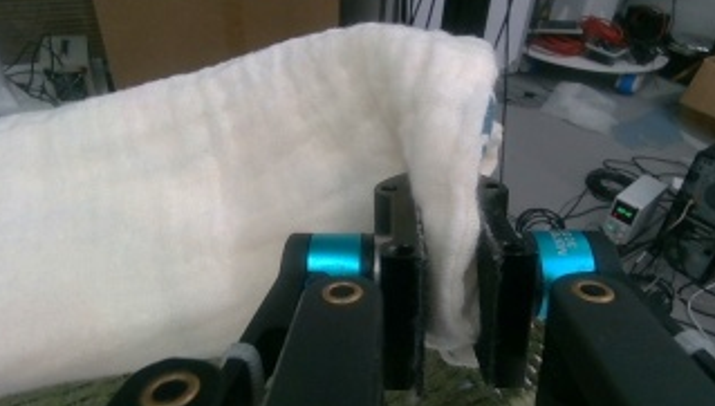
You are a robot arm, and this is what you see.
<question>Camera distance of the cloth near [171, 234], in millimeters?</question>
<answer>Around 143mm</answer>
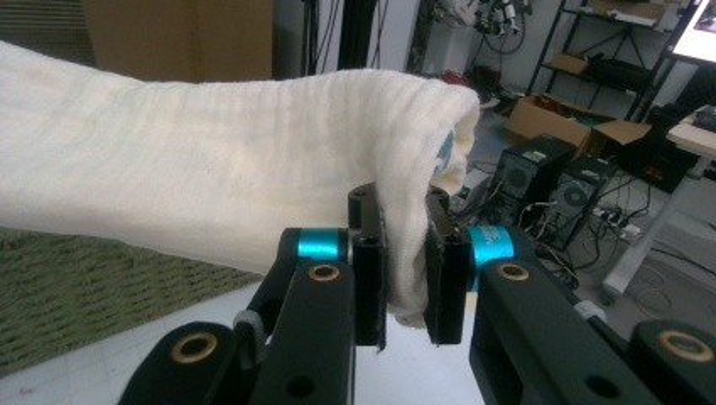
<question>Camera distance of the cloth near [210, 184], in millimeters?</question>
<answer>Around 138mm</answer>
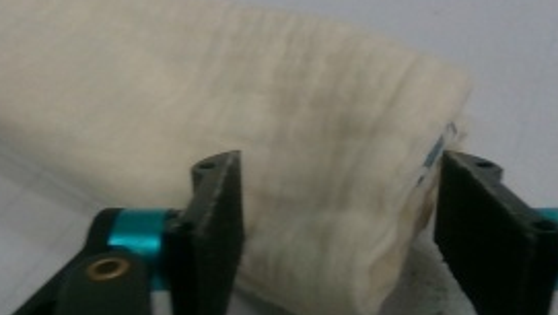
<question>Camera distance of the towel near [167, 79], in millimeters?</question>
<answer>Around 111mm</answer>
